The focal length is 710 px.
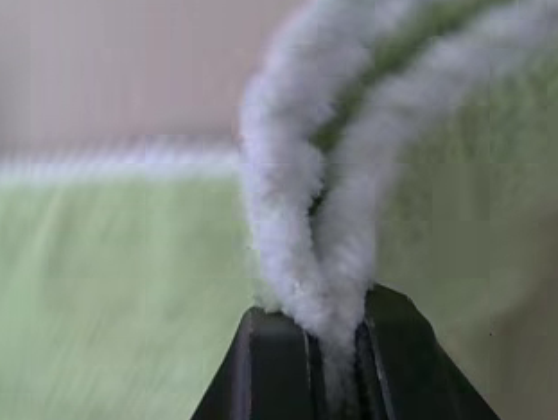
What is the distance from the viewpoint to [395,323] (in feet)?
0.246

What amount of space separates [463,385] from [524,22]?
47 mm

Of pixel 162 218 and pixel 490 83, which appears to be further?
pixel 162 218

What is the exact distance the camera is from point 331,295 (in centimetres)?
7.8

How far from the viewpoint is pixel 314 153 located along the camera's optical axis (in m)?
0.084

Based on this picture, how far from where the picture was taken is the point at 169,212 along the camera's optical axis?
0.235 m

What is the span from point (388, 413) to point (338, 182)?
0.029 metres

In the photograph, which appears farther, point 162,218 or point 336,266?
point 162,218

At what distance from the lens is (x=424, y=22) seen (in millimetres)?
89

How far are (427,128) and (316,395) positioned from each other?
0.123ft

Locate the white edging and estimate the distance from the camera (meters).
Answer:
[314,232], 0.082 meters

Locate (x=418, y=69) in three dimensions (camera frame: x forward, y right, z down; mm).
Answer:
(88, 17, -17)

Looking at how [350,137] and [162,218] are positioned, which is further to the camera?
[162,218]

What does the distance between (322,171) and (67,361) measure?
188 millimetres

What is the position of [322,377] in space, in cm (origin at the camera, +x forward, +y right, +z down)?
(7.2, 0.4, 1.7)

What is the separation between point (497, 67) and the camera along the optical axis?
9.0 cm

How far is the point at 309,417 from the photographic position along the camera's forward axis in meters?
0.065

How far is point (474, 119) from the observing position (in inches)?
3.89
